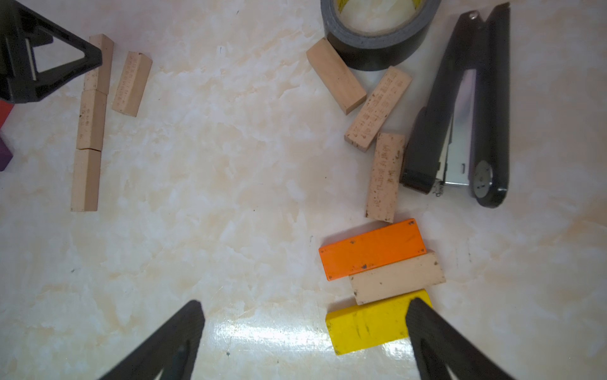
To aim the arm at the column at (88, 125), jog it 28.3 cm left and 3.4 cm up.
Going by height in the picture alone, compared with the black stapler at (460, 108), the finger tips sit lower.
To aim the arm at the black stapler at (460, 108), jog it 13.1 cm right and 6.5 cm up.
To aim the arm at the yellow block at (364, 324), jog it 5.4 cm right and 9.1 cm down.
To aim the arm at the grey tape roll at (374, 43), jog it 6.4 cm right and 11.3 cm up.
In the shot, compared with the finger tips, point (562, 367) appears lower.
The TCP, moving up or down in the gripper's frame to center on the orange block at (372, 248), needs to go 4.0 cm down.
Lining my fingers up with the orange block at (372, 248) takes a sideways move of 6.3 cm right.
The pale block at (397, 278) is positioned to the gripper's right.
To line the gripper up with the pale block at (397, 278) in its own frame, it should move 8.2 cm right and 5.7 cm down.
